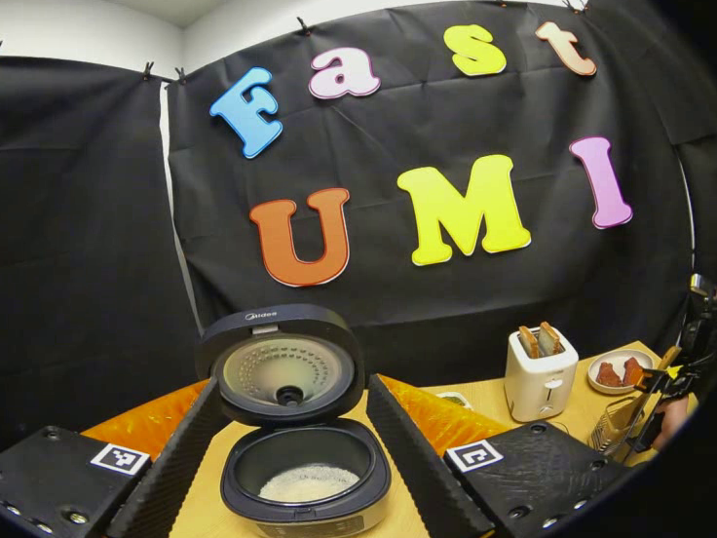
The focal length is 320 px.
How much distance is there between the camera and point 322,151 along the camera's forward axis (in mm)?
847

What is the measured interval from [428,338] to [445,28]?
3.547 feet

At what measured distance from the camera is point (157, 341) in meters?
0.819

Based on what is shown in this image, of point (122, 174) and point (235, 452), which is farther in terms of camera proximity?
point (122, 174)

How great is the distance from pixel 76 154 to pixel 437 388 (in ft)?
3.980

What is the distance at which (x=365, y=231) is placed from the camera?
0.844m

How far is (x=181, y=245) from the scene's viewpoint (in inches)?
37.64

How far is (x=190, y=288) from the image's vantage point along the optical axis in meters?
0.981

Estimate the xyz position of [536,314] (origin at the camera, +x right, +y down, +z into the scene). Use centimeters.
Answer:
(48.1, 14.3, 73.0)

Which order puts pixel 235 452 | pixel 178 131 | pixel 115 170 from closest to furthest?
pixel 235 452
pixel 115 170
pixel 178 131

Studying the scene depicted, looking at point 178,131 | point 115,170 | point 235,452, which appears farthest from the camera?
point 178,131

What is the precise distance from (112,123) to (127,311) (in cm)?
70.3

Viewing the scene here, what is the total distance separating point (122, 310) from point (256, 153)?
70.0 cm

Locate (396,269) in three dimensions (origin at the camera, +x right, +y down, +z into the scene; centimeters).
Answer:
(10.3, 0.2, 82.6)

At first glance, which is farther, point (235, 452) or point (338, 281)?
point (338, 281)

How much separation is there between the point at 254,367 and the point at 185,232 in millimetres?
787

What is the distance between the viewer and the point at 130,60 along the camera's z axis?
967 mm

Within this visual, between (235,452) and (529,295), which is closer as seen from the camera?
(235,452)

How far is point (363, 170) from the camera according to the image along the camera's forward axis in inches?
32.71

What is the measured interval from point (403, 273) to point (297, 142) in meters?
0.539

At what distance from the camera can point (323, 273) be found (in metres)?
0.883

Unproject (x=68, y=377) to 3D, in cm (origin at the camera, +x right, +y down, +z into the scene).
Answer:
(-74.1, 36.4, 50.8)

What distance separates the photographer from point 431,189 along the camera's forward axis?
0.784 metres
